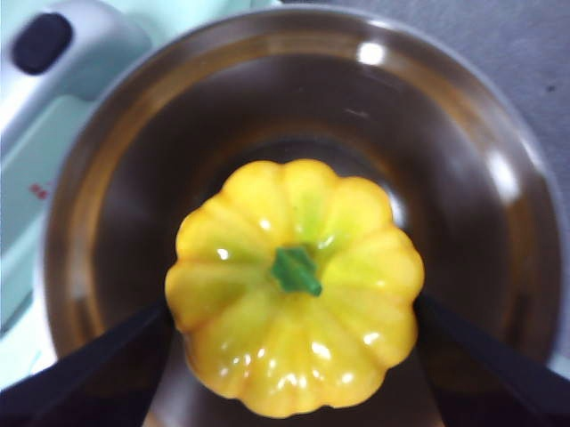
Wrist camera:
Operator: Estimate the distance between the camera and the point at (60, 397).
Robot: about 7.2 cm
Operator: The point at (45, 34) or the yellow-orange pumpkin at (294, 285), which one's closer?
Robot: the yellow-orange pumpkin at (294, 285)
Operator: between the point at (50, 312) and the point at (546, 127) which is further from camera
Robot: the point at (546, 127)
Operator: Tell me if the point at (348, 205) is beyond 5 cm from the camera. True or false?
Robot: true
Operator: How far apart are the yellow-orange pumpkin at (294, 285) and the point at (546, 127) in real space, point to point?
Robot: about 24.7 cm
